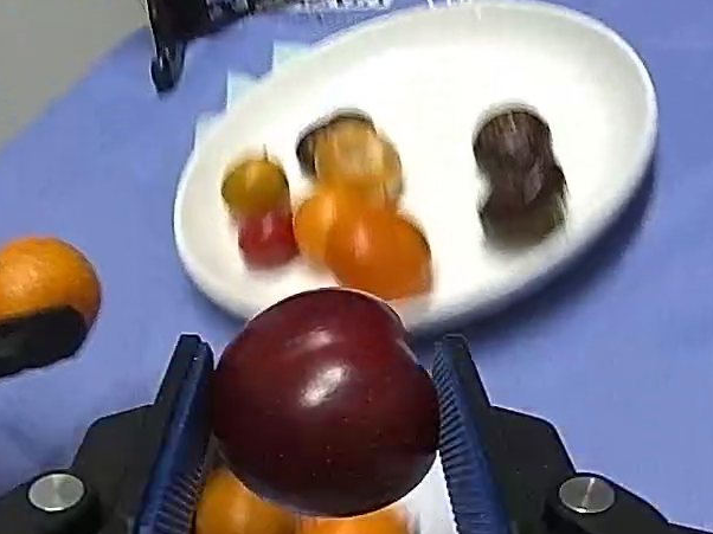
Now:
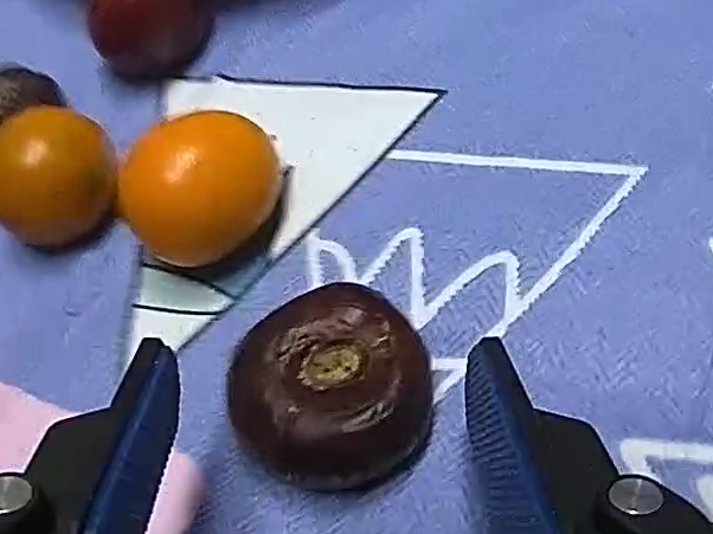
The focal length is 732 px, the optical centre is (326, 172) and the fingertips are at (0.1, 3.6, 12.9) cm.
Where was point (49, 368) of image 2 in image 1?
out of view
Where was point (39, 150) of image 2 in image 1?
[241, 517]
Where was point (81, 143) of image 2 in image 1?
[266, 509]
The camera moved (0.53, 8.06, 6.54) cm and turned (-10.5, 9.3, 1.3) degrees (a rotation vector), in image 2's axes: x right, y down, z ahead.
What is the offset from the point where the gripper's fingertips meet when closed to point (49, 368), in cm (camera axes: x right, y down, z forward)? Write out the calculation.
Match in image 1: out of view, so can't triangulate
Estimated depth ≈ 17.0 cm
Right of the camera ≈ -7.0 cm
Down from the camera ≈ 4.9 cm
Offset = (right, down, depth) - fingertips = (-7.0, 4.9, 17.0) - (0.1, 3.6, 12.9) = (-7.1, 1.3, 4.1) cm
If I closed now, would that point be between the fingertips? no
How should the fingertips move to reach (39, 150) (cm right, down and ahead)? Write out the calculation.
Match in image 1: (241, 517)
Lens distortion: too large to triangulate
Estimated depth ≈ 17.9 cm
Right of the camera ≈ -7.4 cm
Down from the camera ≈ -0.6 cm
Offset = (right, down, depth) - fingertips = (-7.4, -0.6, 17.9) - (0.1, 3.6, 12.9) = (-7.5, -4.2, 5.0) cm
If I closed now, would that point be between the fingertips? no
